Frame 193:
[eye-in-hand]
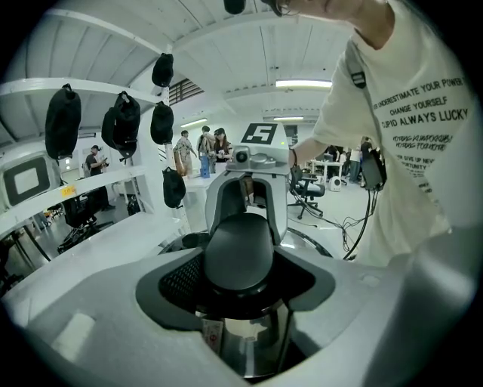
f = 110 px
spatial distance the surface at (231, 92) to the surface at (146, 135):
292 cm.
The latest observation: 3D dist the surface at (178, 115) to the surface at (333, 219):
552 cm.
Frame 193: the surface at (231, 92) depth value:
256 cm.
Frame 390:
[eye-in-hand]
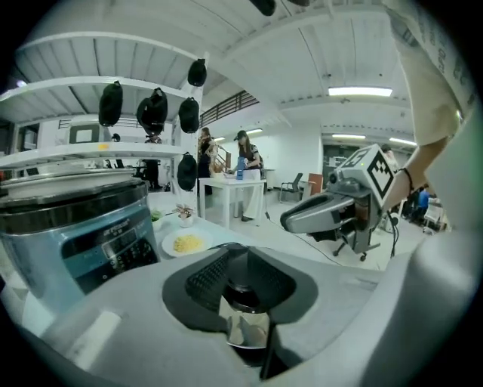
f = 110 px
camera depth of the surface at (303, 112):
285 cm.
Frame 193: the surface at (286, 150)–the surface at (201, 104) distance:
436 cm.
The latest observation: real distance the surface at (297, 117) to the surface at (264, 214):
343 cm.
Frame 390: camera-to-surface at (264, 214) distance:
246 cm.
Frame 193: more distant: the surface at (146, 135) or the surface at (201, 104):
The surface at (201, 104).
